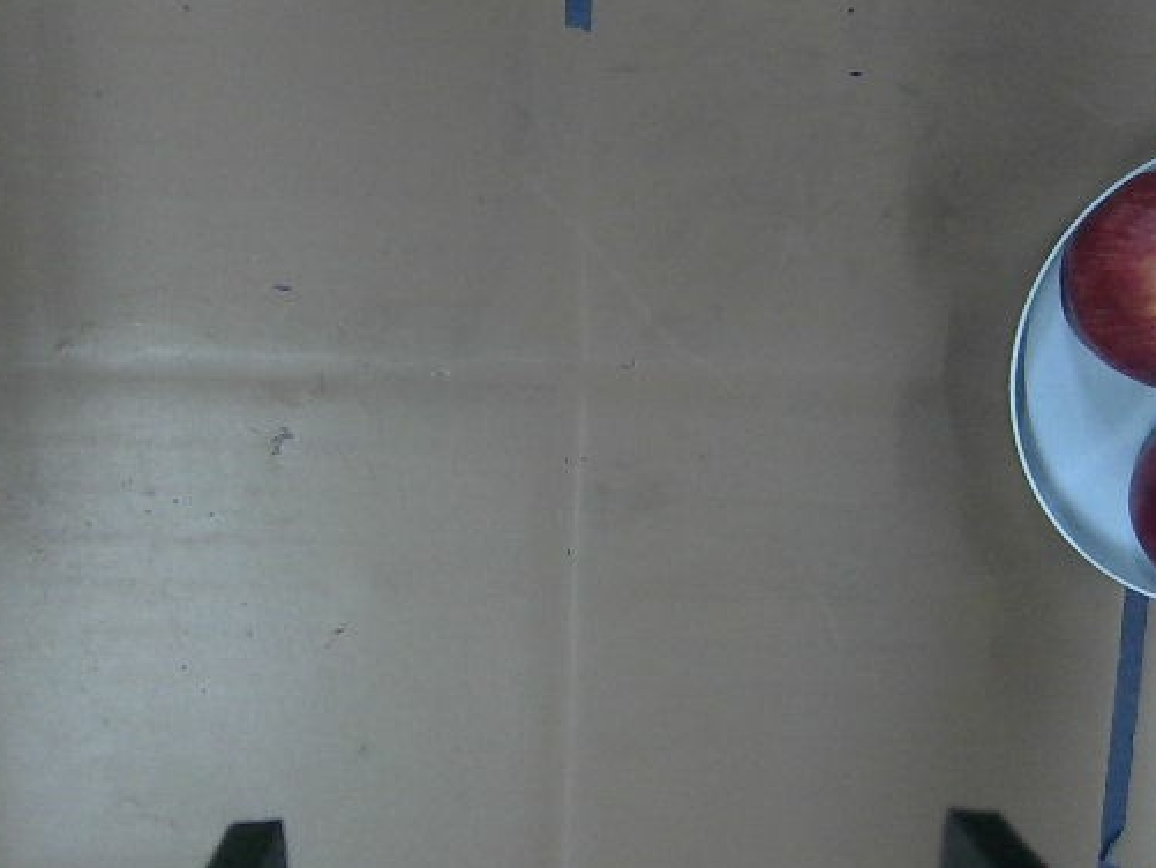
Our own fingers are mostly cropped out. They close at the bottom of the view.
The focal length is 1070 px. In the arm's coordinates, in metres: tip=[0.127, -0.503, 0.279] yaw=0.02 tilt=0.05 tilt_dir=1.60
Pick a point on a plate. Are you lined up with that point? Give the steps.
Plate: pixel (1085, 418)
Spot straight below the gripper: (564, 563)
Gap right in the image ≈ 0.205 m
Gap up in the image ≈ 0.055 m
Image right, in the arm's axes = (cos(yaw), sin(yaw)) = (cos(0.02), sin(0.02)) = (1.000, 0.020)
Image up, in the arm's axes = (-sin(yaw), cos(yaw)) = (-0.020, 1.000)
Move = gap right × image right + gap up × image up = 0.205 × (1.000, 0.020) + 0.055 × (-0.020, 1.000) = (0.204, 0.059) m
New position = tip + move = (0.127, -0.503) + (0.204, 0.059) = (0.331, -0.444) m
Distance to move = √(0.204² + 0.059²) = 0.212 m
Lined up (within 0.02 m)? 0.212 ≥ 0.02, so no
